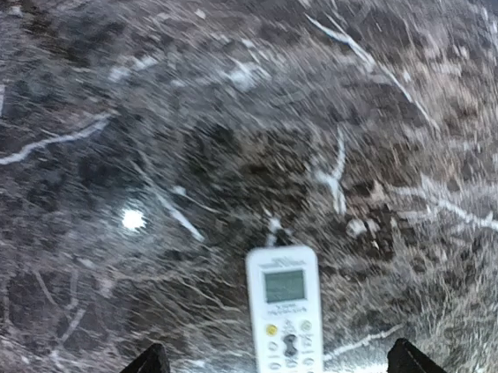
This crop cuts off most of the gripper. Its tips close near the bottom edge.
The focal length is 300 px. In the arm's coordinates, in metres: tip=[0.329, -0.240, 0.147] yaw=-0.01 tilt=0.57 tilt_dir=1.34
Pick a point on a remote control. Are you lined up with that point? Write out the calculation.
Remote control: at (283, 276)
Going straight down, the gripper lands at: (256, 301)
Offset right in the picture ≈ 0.019 m
Offset up in the picture ≈ 0.017 m
Picture right, in the arm's axes = (cos(yaw), sin(yaw)) = (cos(-0.01), sin(-0.01)) = (1.000, -0.010)
Picture up, in the arm's axes = (-sin(yaw), cos(yaw)) = (0.010, 1.000)
Move = offset right × picture right + offset up × picture up = 0.019 × (1.000, -0.010) + 0.017 × (0.010, 1.000) = (0.019, 0.017) m
New position = tip + move = (0.329, -0.240) + (0.019, 0.017) = (0.348, -0.223) m
Length of the move = √(0.019² + 0.017²) = 0.025 m
Lined up (within 0.02 m)? 0.025 ≥ 0.02, so no
